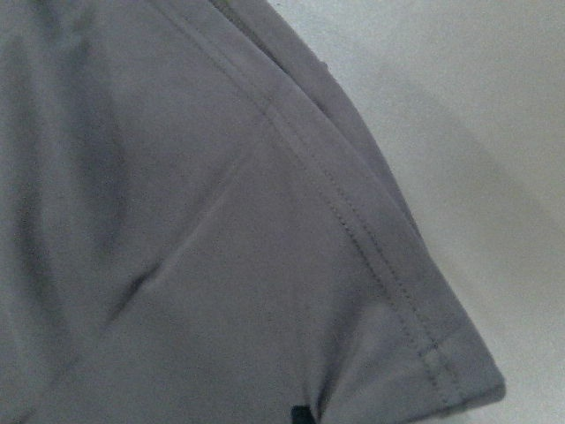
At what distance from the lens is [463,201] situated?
0.20m

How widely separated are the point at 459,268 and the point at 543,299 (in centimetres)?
4.1

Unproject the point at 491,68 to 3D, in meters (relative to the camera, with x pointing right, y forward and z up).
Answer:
(0.101, 0.198, 0.069)

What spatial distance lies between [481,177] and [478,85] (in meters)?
0.04

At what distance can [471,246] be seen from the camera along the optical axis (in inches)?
7.73

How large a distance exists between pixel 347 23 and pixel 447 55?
0.169 ft

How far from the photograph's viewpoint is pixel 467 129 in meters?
0.20

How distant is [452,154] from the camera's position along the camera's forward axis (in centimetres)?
19.9

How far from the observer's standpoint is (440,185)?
19.9cm

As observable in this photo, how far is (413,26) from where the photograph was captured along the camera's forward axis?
0.20 meters

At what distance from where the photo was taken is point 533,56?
0.20 m

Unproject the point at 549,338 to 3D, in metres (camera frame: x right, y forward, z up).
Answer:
(0.125, 0.191, -0.060)

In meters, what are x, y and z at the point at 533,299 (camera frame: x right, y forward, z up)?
(0.118, 0.193, -0.042)

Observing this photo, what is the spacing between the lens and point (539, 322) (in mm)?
192

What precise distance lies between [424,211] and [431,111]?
4.9cm

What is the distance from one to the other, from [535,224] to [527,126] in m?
0.05

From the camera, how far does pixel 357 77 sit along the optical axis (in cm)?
20.4

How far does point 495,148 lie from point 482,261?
0.06m
